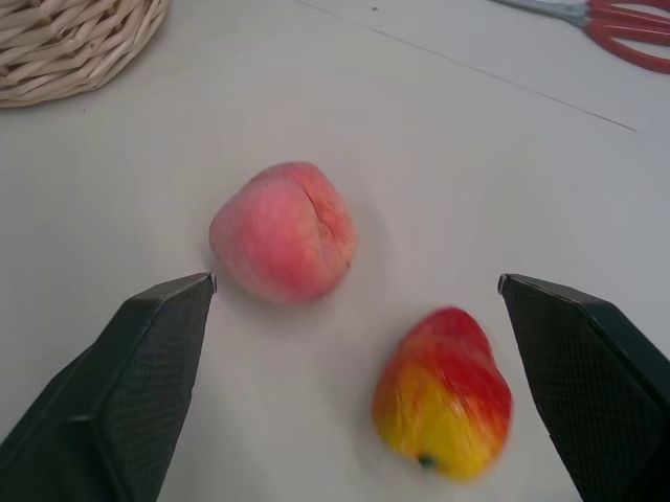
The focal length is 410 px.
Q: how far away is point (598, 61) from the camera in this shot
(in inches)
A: 13.0 inches.
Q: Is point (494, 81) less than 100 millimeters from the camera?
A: no
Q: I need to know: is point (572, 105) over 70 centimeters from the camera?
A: no
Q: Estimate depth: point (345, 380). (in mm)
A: Maybe 192 millimeters.
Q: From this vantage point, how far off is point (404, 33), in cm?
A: Approximately 32.1 centimeters.
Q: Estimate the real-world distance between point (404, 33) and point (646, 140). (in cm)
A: Roughly 19.5 centimeters.
